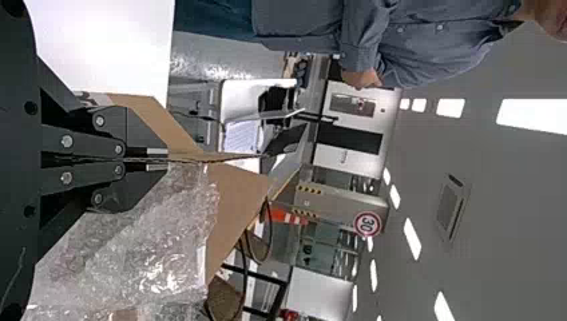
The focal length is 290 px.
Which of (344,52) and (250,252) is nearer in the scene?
(344,52)

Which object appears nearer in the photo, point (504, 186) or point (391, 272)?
point (504, 186)

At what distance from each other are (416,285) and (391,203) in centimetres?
320.6

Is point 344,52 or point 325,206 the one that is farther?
point 325,206

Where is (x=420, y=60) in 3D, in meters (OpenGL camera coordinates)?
(0.366, 0.265, -0.771)

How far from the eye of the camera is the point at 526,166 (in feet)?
8.336

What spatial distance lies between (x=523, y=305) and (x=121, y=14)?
309.2 cm

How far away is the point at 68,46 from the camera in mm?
338

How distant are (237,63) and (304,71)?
109.20 inches

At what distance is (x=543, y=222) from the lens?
7.234 feet

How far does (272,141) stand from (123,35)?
4.349 ft

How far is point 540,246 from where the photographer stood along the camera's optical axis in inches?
86.02

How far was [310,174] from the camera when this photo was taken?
33.338 feet

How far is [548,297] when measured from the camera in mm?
2025

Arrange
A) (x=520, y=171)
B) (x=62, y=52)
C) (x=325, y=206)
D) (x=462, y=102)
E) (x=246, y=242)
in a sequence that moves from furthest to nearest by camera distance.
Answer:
(x=325, y=206)
(x=462, y=102)
(x=520, y=171)
(x=246, y=242)
(x=62, y=52)

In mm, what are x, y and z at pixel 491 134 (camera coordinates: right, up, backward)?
(2359, 285, -3260)

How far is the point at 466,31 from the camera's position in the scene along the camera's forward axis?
0.675 m

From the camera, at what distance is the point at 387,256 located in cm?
679.5

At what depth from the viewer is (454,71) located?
2.662 feet

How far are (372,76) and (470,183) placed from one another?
3476 millimetres

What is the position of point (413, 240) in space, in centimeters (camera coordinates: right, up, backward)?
(229.5, -142.6, -508.7)

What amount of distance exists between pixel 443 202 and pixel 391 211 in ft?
11.216

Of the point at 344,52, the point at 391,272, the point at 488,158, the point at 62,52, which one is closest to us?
the point at 62,52
